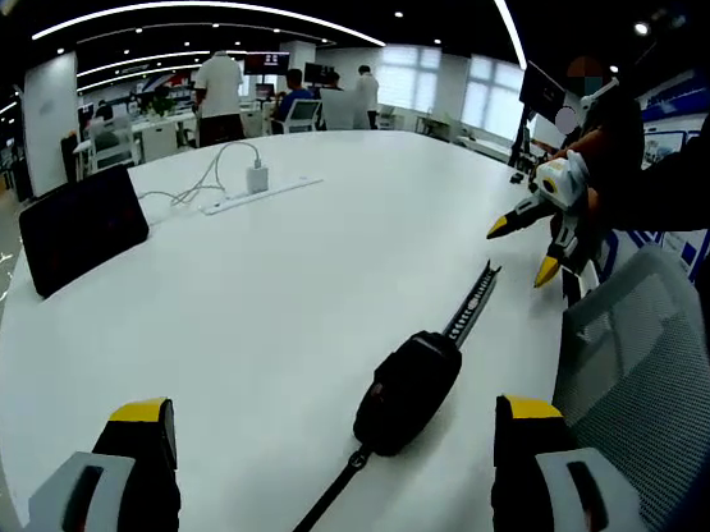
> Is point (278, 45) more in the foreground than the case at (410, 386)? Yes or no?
no
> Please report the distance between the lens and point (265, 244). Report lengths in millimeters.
369
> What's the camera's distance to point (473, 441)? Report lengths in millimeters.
180
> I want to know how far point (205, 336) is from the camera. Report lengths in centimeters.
23.2
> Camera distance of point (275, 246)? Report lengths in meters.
0.371
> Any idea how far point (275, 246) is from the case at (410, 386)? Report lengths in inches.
11.2
